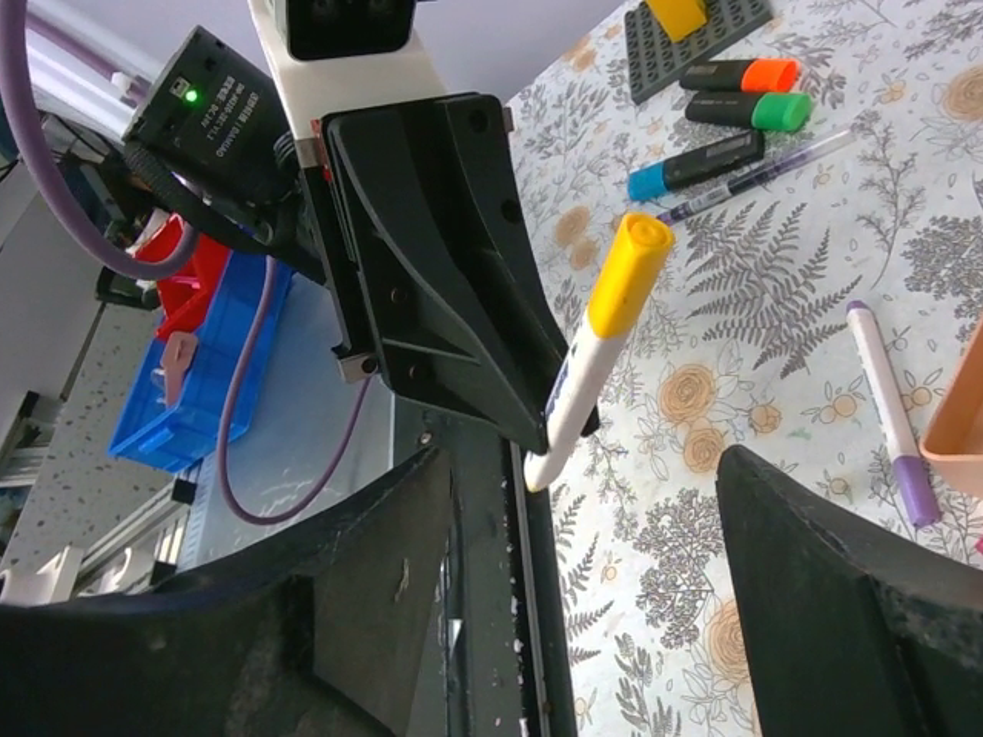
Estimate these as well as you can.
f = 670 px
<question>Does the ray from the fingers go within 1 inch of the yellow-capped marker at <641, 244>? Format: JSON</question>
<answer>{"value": false}</answer>
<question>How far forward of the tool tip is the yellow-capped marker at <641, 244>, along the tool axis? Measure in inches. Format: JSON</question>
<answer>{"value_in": 1.1}</answer>
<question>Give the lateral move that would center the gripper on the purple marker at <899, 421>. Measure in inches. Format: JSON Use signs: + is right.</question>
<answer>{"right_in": 5.8}</answer>
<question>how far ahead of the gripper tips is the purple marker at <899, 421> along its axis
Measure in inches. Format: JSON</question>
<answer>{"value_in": 4.0}</answer>
